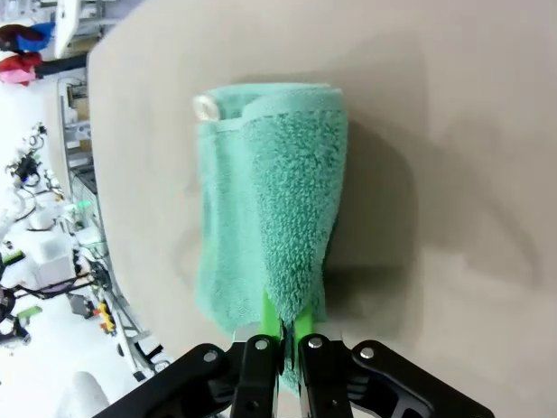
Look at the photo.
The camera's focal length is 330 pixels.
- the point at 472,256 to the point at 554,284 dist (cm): 4.6
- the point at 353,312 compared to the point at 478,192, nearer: point at 478,192
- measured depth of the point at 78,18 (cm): 74.0
